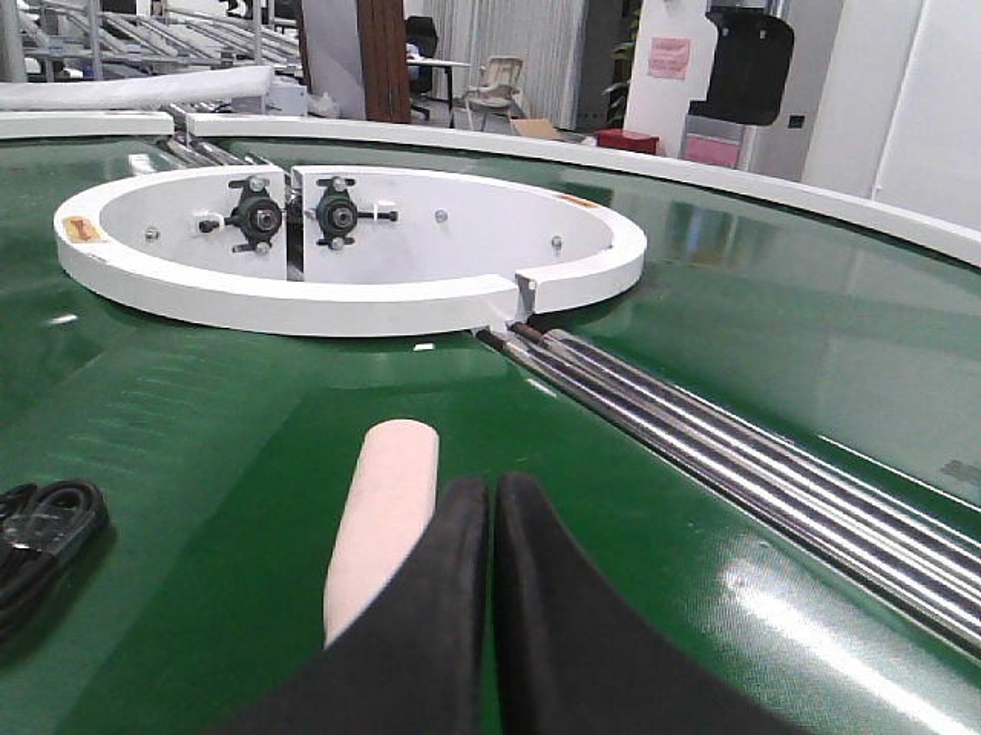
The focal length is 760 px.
Fingertips to the broom near (382, 506): how far?
around 21.1 cm
